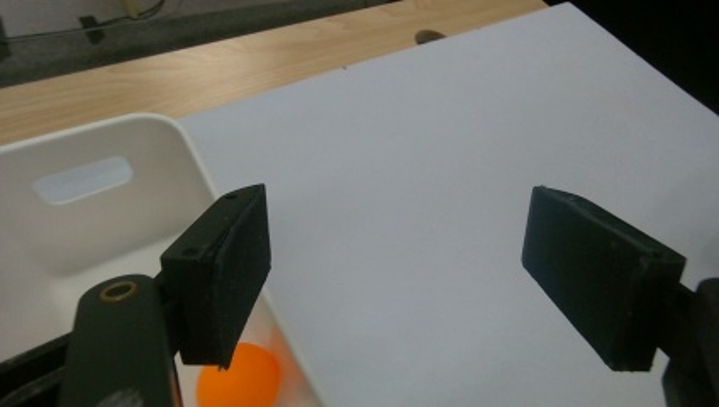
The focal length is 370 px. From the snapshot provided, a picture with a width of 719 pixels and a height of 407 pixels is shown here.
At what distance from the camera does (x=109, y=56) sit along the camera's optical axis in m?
1.282

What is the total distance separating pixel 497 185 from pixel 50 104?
1.280ft

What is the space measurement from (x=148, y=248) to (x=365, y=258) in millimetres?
147

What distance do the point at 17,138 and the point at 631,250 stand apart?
390 mm

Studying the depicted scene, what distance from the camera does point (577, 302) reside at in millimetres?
84

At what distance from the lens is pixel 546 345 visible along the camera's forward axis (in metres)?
0.260

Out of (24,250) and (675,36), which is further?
(675,36)

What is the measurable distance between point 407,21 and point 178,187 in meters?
0.378

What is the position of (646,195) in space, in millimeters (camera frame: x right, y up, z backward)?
(283, 8, -360)

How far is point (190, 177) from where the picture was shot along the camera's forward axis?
0.670 ft

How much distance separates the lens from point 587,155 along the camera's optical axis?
373 millimetres

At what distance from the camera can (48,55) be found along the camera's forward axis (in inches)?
48.82

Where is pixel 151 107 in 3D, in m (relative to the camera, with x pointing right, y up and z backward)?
(-0.186, 0.086, -0.328)

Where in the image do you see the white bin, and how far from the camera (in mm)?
(102, 229), 214 mm

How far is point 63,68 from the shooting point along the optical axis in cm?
122.4

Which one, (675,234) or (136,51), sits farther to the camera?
(136,51)

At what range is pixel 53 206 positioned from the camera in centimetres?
18.5

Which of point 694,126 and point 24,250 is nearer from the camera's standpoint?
point 24,250

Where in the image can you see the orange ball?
(239,385)
